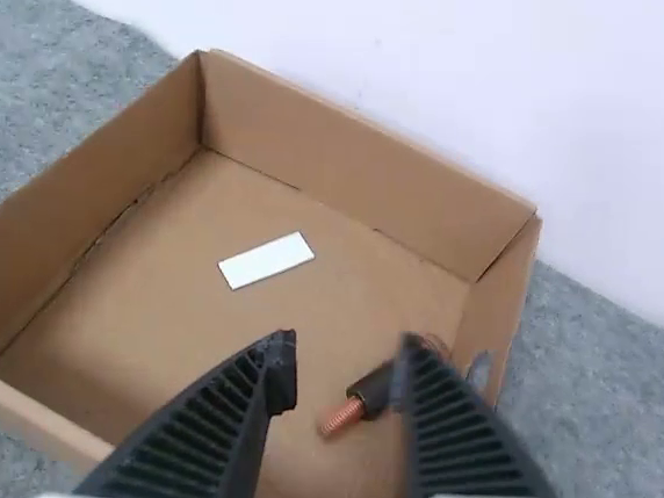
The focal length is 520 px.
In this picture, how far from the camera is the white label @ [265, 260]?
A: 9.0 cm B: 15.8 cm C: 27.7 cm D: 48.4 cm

C

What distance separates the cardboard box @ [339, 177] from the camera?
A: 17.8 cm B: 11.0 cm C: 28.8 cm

C

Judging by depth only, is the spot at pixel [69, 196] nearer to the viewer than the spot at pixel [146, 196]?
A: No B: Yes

B

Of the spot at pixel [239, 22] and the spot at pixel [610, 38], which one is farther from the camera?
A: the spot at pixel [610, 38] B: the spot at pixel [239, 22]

B

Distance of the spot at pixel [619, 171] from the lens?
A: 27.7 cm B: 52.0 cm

A

